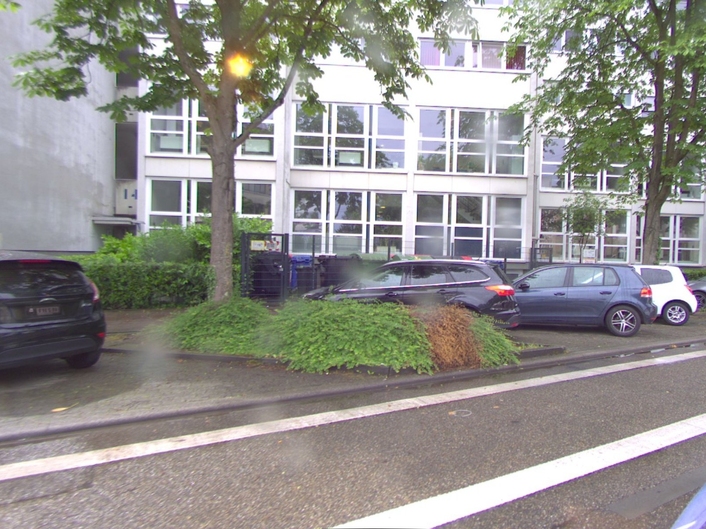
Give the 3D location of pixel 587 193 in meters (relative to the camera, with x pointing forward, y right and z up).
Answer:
(19.69, 10.87, 3.14)

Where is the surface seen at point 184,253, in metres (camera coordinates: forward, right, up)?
(11.91, -4.48, 0.28)

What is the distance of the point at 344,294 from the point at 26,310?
12.7ft

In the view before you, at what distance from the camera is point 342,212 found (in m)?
24.5

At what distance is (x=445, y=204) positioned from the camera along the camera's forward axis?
19.5m

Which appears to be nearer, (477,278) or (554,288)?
(477,278)

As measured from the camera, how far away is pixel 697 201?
24757 mm

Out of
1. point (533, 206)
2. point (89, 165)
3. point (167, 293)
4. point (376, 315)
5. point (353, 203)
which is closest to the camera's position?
point (376, 315)

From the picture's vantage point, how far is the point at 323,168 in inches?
762

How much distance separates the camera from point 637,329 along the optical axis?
337 inches

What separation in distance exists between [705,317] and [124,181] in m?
21.0

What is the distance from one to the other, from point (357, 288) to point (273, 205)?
10.4 meters

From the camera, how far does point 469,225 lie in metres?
19.5

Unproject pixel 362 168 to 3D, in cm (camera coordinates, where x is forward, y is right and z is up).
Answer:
(1943, 46, 410)

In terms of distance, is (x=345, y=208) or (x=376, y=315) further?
(x=345, y=208)

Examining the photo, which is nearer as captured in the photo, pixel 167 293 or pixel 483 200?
pixel 167 293

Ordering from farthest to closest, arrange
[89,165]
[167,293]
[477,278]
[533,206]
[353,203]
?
[353,203]
[533,206]
[89,165]
[167,293]
[477,278]

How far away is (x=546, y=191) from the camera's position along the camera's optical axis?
2313cm

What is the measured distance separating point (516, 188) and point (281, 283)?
12.4m

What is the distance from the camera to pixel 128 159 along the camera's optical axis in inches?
848

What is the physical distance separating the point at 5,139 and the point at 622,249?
91.1 feet

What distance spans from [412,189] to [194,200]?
35.6ft

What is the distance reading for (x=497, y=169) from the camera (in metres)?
23.8
